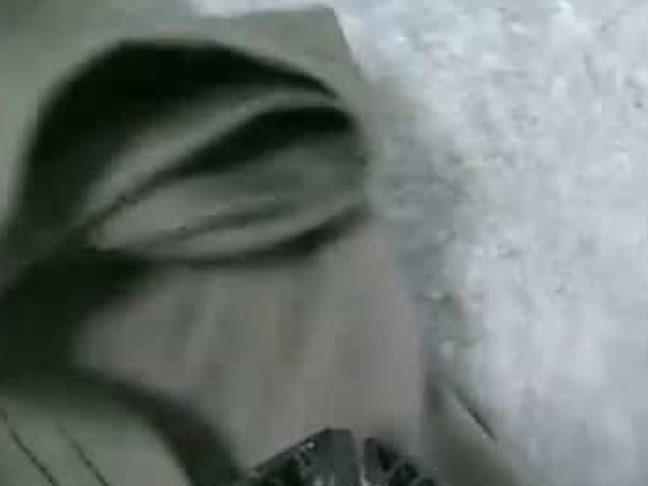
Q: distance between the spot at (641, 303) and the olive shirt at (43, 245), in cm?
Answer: 12.6 cm
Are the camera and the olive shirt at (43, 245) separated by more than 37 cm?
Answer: no
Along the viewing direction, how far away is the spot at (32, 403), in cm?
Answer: 15.2 cm
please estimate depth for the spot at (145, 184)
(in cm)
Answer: 15.5 cm
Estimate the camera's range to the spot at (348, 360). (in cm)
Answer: 15.6 cm
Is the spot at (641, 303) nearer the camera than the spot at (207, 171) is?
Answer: no
